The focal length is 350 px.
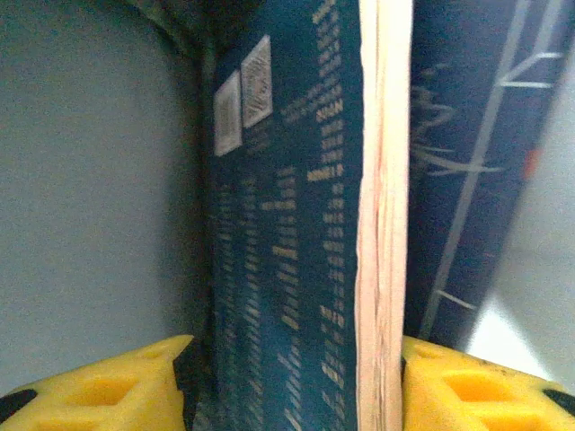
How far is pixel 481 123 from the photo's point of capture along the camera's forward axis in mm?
79

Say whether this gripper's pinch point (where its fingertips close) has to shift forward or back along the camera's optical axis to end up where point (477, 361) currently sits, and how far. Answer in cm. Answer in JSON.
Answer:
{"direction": "back", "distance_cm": 2.0}

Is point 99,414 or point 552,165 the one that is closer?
point 99,414

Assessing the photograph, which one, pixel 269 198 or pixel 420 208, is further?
pixel 269 198

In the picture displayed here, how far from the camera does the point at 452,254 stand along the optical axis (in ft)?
0.283

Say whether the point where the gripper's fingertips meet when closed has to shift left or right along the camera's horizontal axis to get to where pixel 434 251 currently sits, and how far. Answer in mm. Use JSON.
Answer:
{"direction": "right", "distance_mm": 37}

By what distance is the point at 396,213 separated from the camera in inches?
2.85

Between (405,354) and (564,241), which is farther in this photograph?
(564,241)

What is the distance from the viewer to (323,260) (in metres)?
0.093

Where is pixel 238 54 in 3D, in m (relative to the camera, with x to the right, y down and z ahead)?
(-0.018, -0.061, 0.130)

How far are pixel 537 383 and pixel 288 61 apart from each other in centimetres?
9.6

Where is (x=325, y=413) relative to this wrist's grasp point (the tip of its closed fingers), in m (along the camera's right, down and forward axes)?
(0.010, 0.018, 0.002)

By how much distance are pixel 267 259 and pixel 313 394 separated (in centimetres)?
4.4

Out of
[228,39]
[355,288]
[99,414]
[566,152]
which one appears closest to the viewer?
[99,414]

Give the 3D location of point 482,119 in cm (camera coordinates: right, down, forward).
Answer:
(4.4, -2.2, 7.9)

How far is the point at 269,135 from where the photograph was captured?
0.378 ft

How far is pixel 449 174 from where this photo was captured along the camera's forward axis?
3.36 inches

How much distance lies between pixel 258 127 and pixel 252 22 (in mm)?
35

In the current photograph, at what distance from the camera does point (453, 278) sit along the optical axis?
3.40 inches

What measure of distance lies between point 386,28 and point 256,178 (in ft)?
0.224

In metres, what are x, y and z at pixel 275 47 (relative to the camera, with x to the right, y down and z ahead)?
(-0.004, -0.053, 0.108)

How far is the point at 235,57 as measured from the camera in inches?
5.22

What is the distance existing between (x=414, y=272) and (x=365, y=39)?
0.193ft

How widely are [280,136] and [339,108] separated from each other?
0.096 feet

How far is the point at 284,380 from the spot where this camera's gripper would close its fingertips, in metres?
0.027

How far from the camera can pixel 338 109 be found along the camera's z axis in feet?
0.275

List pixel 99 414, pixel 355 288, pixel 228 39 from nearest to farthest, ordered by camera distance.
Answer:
pixel 99 414 → pixel 355 288 → pixel 228 39
